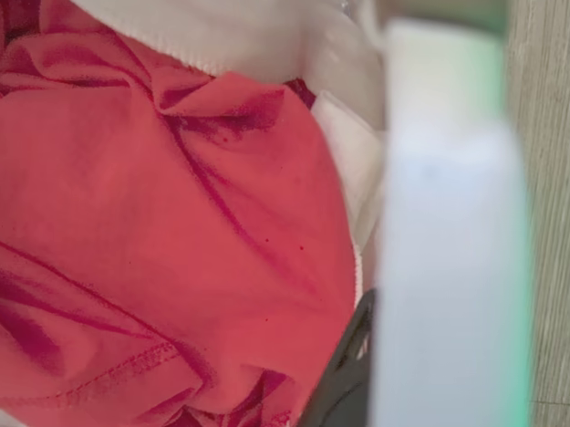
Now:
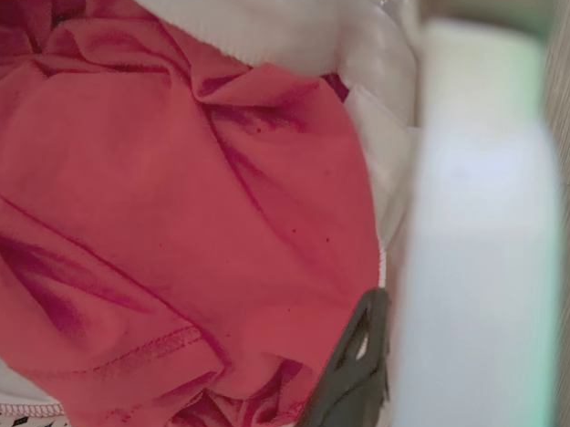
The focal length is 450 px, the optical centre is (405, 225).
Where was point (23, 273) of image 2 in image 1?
moved
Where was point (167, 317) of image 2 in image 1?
moved
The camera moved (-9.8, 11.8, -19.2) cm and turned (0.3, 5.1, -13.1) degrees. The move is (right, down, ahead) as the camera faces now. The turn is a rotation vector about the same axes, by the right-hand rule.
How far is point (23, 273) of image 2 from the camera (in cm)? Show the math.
Match in image 1: it moved, so can't triangulate
Estimated depth ≈ 18.4 cm
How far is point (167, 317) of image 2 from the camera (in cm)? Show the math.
Match in image 1: it moved, so can't triangulate
Estimated depth ≈ 19.3 cm
